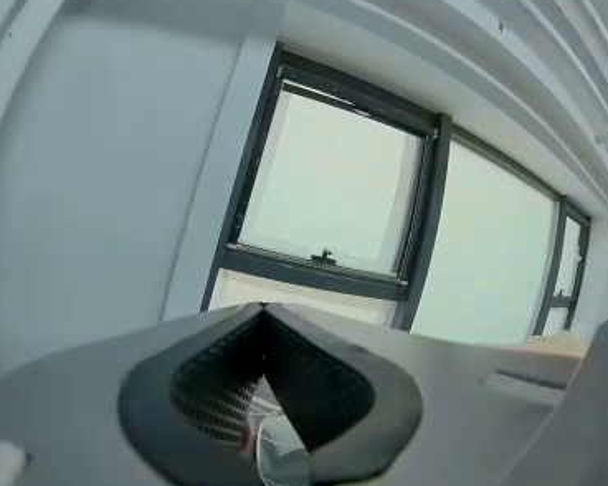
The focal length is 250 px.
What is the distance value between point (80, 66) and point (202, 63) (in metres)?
0.40

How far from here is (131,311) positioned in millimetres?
608

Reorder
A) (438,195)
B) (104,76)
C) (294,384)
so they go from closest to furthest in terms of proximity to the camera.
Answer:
(294,384), (104,76), (438,195)

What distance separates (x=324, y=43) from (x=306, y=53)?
11.9 centimetres

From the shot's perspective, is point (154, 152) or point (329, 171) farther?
point (329, 171)

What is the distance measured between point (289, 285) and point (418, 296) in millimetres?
627

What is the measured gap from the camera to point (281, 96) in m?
0.95

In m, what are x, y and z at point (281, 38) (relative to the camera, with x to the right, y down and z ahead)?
(-0.064, -0.824, 0.795)

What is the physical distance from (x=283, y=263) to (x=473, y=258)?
1.15 metres

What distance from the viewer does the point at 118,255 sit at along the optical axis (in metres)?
0.57

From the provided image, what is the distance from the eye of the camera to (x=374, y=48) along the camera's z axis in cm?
76.8

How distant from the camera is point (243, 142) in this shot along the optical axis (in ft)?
2.02

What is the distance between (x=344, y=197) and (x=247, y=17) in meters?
0.83

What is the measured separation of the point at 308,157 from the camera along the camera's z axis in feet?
3.45

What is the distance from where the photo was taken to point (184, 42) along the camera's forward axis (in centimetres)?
52.0

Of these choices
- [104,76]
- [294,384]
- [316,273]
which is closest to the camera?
[294,384]

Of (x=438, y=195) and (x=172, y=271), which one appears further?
(x=438, y=195)

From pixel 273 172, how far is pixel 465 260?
1.19 metres

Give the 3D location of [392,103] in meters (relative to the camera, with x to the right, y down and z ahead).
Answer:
(0.449, -0.645, 1.060)

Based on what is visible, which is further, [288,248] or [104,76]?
[288,248]

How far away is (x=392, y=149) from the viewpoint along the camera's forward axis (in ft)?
3.83

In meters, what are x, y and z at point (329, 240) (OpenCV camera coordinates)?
(0.116, -0.010, 1.150)

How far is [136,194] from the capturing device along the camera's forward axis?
56.3 cm
